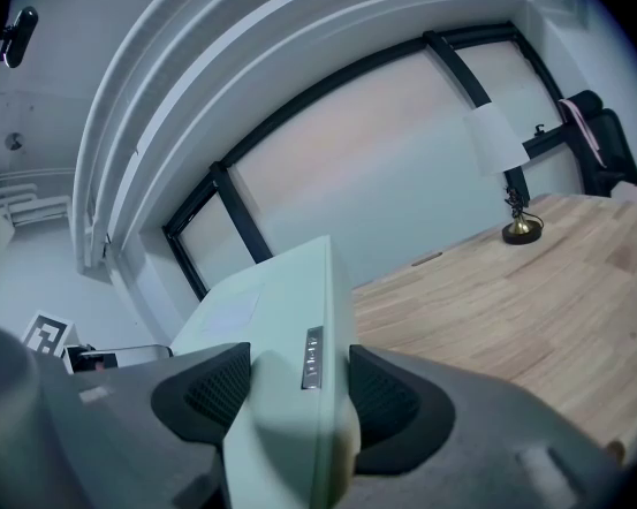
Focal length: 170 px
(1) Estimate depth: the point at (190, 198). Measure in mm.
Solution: Close to 1143 mm.
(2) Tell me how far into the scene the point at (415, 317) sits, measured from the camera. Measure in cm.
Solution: Its depth is about 36.0 cm.
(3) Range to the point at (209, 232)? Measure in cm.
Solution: 123.0 cm, roughly.
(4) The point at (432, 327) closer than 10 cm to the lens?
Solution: no
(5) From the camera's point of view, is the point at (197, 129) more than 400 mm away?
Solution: yes
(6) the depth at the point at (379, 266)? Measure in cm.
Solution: About 101.0 cm from the camera.
